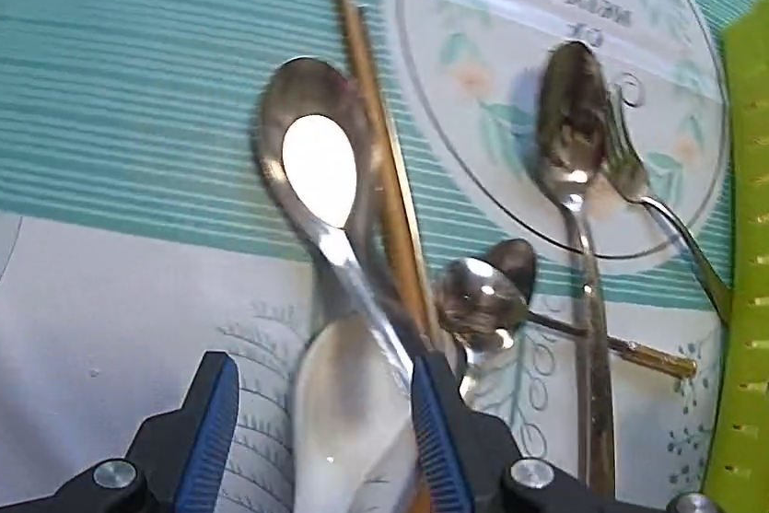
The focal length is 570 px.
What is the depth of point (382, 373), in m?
0.187
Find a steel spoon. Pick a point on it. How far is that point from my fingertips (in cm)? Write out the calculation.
Where the fingertips would meet: pixel (326, 361), depth ≈ 13.1 cm
Steel spoon: pixel (314, 168), depth ≈ 18.8 cm
Forward = object depth − fingertip depth = 18.8 − 13.1 = 5.7 cm
Right of the fingertips ≈ -0.4 cm
Down from the fingertips ≈ -5.0 cm
Distance = √(forward² + right² + down²) = √(5.7² + (-0.4)² + (-5.0)²) = 7.6 cm
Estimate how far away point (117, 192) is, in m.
0.178
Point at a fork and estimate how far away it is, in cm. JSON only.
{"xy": [635, 178], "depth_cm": 22.5}
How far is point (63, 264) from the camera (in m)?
0.170
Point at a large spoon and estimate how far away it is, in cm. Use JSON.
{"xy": [573, 114], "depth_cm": 19.7}
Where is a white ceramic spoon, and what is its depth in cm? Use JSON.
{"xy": [342, 425], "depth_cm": 18.0}
